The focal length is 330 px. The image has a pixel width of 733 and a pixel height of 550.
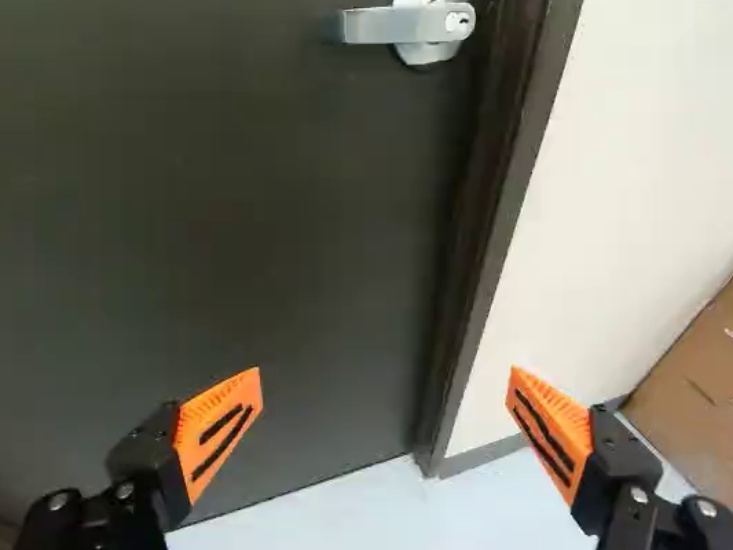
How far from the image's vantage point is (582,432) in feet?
0.396

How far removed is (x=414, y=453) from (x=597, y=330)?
22.67 inches

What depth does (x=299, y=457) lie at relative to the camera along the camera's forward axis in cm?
75.3

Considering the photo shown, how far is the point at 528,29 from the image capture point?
0.320 meters

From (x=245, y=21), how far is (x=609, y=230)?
56.7 cm

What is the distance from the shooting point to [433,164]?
1.457ft

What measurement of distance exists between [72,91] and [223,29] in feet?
0.479

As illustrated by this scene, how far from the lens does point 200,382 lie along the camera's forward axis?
541 millimetres

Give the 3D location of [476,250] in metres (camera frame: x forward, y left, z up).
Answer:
(0.471, -0.157, 0.033)

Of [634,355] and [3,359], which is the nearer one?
[3,359]

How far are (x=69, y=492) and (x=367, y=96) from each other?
397 millimetres

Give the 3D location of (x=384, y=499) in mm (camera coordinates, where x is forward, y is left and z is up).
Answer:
(808, -46, -587)

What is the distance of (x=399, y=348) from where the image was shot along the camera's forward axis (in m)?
0.643

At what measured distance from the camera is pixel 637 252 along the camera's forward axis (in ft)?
1.890

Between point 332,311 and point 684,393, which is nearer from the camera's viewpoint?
point 332,311

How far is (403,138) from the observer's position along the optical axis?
41.5 centimetres

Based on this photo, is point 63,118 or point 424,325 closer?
point 63,118

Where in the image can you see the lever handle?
[399,22]
